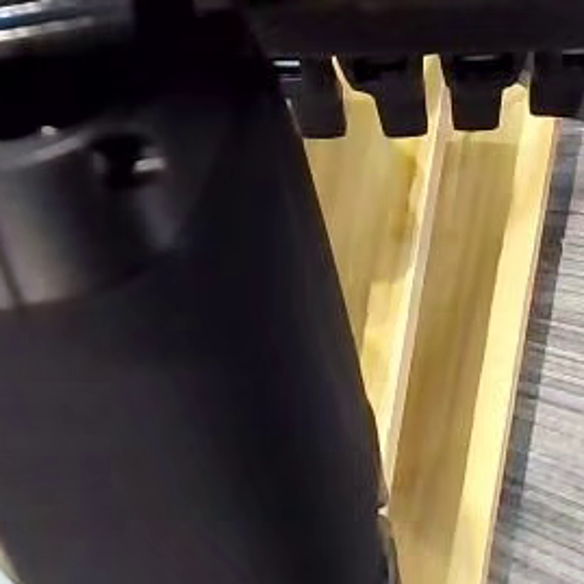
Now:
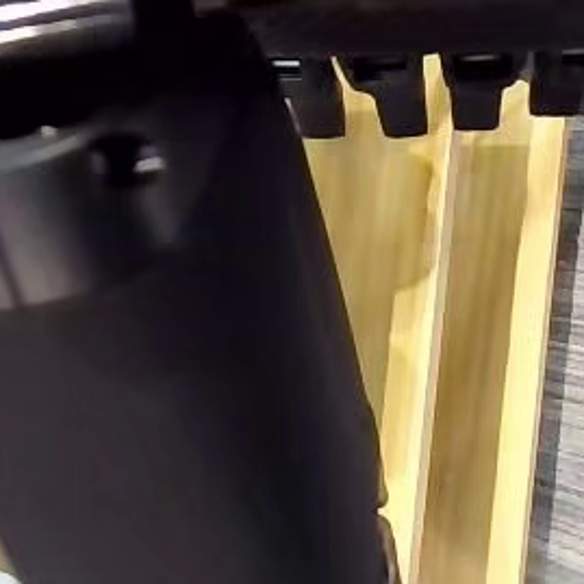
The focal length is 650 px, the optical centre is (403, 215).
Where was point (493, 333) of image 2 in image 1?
[471, 330]
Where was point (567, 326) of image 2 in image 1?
[546, 328]
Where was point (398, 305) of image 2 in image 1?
[374, 299]
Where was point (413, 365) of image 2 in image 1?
[386, 360]
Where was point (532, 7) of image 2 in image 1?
on the gripper
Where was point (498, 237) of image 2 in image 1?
[481, 236]
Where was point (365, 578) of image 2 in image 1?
on the gripper
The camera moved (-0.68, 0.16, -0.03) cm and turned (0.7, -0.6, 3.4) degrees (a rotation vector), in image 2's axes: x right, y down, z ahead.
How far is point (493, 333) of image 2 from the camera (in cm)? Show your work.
In image 1: (471, 330)
Lens distortion: small
Corrected for the turn = (471, 330) rotated by (-0.7, 0.6, -3.4) degrees = (485, 334)
Disparity in x = 485 - 493 = -8 px, too small to triangulate
Depth by eye ≈ 55.3 cm
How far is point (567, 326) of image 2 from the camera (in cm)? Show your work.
In image 1: (546, 328)
Lens distortion: small
Corrected for the turn = (546, 328) rotated by (-0.7, 0.6, -3.4) degrees = (560, 328)
Disparity in x = 560 - 567 = -7 px, too small to triangulate
Depth by eye ≈ 62.1 cm
